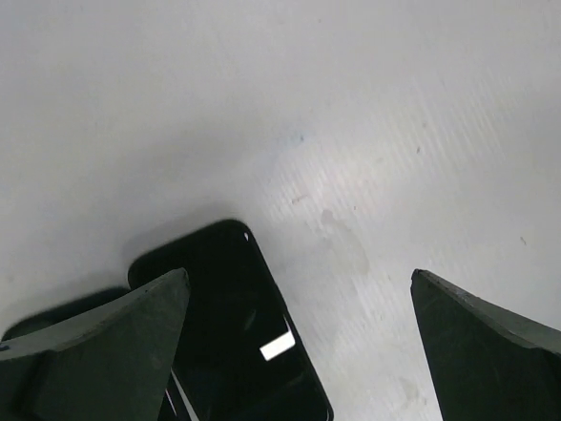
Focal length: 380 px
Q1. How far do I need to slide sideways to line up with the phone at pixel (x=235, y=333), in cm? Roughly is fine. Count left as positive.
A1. 4

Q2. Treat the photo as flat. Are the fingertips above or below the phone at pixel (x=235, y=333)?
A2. above

